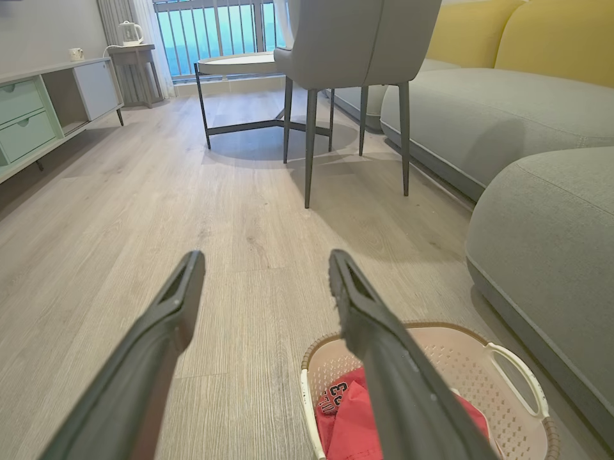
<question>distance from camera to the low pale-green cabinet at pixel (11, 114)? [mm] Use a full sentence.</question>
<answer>Seen from the camera, the low pale-green cabinet at pixel (11, 114) lies at a depth of 1202 mm.</answer>
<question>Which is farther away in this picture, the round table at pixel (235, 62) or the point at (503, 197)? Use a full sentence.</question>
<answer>Of the round table at pixel (235, 62) and the point at (503, 197), the one farther from the camera is the round table at pixel (235, 62).</answer>
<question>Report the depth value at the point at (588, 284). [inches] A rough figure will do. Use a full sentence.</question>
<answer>The point at (588, 284) has a depth from the camera of 18 in.</answer>
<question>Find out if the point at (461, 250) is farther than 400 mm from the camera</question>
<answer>yes</answer>
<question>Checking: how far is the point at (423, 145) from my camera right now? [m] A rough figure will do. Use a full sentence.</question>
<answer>The z-distance from the camera to the point at (423, 145) is 1.38 m.</answer>
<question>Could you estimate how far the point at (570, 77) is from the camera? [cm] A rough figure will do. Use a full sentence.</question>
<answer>The camera is separated from the point at (570, 77) by 145 cm.</answer>
